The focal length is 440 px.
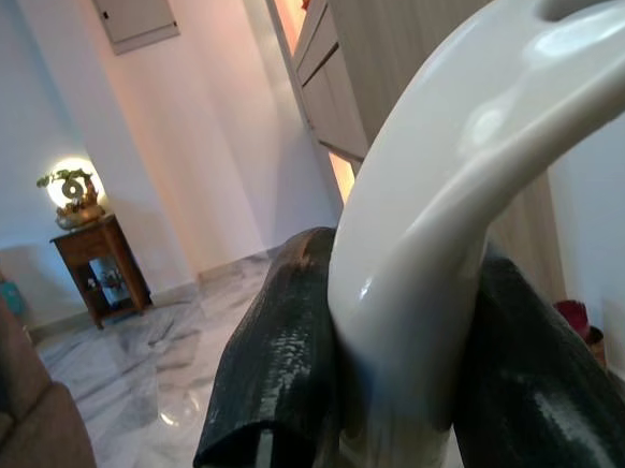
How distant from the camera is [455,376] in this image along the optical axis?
2.54 inches

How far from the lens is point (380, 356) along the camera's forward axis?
0.060m

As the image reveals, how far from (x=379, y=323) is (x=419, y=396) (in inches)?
0.61

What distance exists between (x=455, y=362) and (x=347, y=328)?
1.7cm

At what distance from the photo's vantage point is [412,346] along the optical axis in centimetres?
5.8

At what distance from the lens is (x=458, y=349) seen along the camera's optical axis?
2.43 inches

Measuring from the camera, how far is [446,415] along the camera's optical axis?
69 mm

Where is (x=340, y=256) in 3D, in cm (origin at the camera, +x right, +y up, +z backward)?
(0.4, -0.3, -6.3)

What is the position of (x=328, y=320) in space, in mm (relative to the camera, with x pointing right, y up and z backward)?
(2, -13, -63)

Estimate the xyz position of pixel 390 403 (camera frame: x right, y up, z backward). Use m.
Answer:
(0.012, -0.025, -0.064)

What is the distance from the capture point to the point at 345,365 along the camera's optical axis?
6.3cm

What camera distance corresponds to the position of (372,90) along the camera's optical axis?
3.307 ft

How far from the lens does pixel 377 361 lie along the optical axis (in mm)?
60

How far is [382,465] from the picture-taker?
7.4 cm
